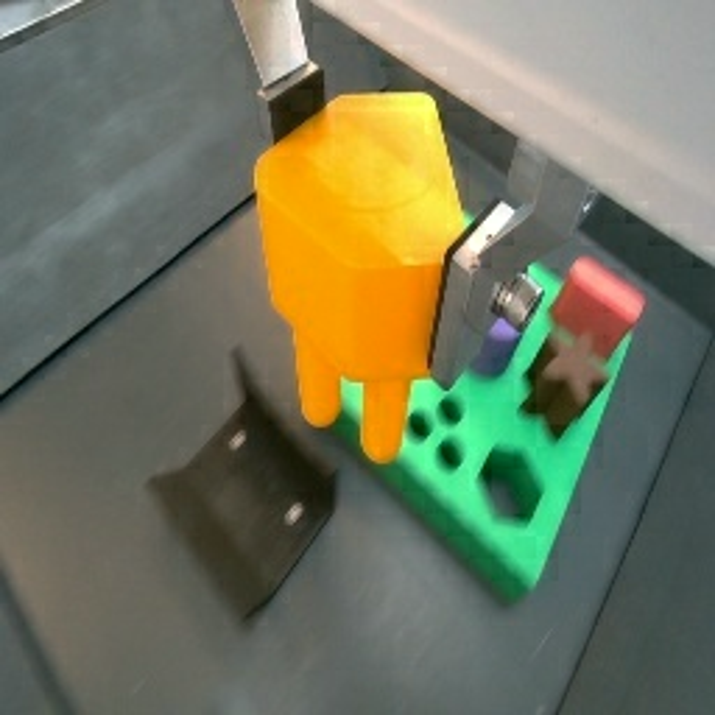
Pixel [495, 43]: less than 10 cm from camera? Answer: Yes
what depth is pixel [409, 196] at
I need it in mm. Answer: Around 132 mm
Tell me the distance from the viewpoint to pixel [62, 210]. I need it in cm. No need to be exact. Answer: Around 44 cm
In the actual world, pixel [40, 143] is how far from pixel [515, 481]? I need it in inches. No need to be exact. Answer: Around 21 in
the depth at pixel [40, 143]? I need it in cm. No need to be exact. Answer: Around 43 cm
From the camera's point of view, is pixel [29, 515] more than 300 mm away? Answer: Yes
